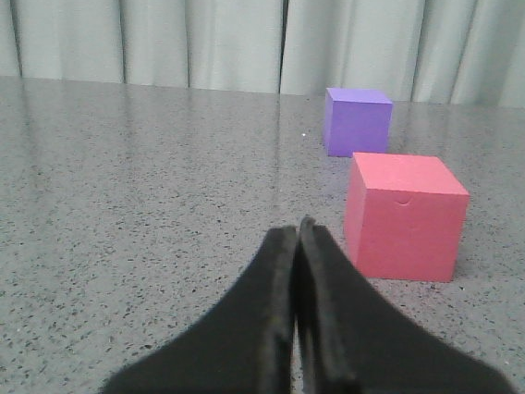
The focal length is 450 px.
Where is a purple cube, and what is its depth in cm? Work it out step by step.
Position in the image: (358, 114)
Endpoints: (325, 121), (389, 124)
Apparent size = sqrt((389 - 325)**2 + (124 - 121)**2) = 64 px
True size ~ 6.6 cm
Distance from the camera = focal length * true size / apparent size = 450 * 6.6 / 64 = 46.4 cm
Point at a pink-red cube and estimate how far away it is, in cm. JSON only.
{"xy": [405, 209], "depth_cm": 26.6}
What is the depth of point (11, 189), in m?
0.355
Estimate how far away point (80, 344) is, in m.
0.216
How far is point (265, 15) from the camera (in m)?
0.662
